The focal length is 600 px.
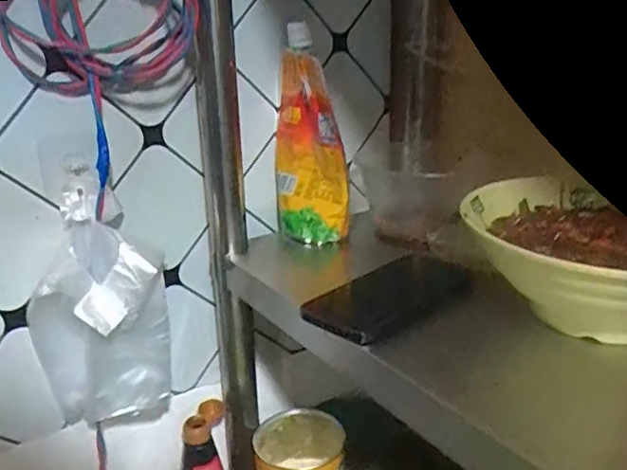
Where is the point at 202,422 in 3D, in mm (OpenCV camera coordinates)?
(-118, 200, 640)

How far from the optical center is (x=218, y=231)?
63.4cm

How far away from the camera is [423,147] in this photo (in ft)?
2.30

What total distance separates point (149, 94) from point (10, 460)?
0.38 meters

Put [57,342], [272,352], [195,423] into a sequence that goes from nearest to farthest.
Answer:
[57,342] → [195,423] → [272,352]

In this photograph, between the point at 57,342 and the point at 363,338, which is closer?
the point at 363,338

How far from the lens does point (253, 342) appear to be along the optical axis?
674mm

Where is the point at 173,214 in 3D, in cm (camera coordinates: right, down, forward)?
(-14.4, -2.1, 61.7)

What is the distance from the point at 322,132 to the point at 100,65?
21.0cm

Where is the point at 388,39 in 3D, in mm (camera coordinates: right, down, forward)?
(89, -233, 715)

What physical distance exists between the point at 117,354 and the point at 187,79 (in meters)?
0.27

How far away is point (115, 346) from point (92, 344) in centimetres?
2.2

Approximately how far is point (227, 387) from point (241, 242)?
178 mm

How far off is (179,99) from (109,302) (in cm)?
20.4

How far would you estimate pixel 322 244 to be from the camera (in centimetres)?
62.2

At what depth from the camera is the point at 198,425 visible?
0.64m

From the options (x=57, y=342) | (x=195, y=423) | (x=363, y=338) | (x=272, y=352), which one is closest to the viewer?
(x=363, y=338)

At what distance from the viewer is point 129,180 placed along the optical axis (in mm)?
589

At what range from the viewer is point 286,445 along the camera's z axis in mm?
706

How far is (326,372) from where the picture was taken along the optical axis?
78.3 centimetres

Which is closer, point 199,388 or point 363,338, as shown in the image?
point 363,338

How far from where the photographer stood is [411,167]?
0.71 metres

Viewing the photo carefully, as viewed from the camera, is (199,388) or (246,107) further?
(199,388)
